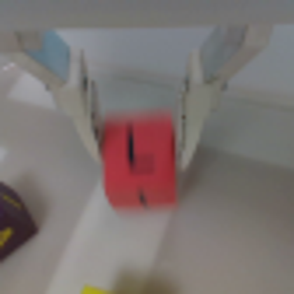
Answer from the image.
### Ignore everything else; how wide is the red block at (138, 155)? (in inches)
About 1.4 inches, judging by the image.

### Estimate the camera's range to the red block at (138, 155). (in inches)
7.1 inches.

